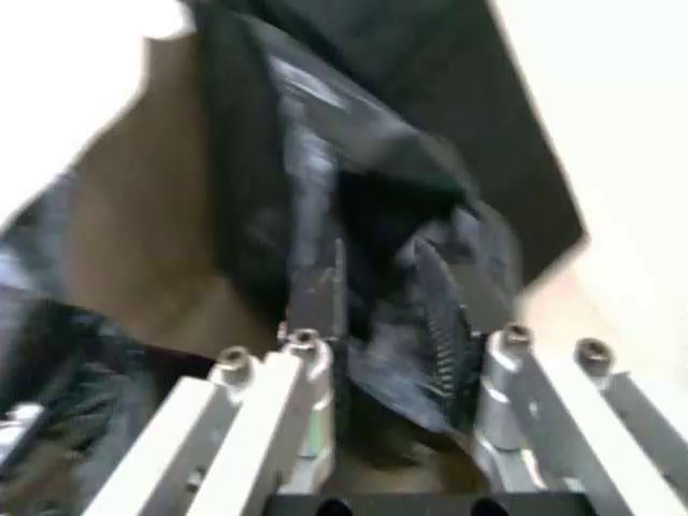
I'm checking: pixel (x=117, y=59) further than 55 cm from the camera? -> no
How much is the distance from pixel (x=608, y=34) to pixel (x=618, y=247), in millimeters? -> 166 mm
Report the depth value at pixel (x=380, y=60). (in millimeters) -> 256 mm
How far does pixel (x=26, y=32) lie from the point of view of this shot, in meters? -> 0.307 m
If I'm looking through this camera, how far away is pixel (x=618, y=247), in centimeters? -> 34.6 cm
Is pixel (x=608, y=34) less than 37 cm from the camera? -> yes
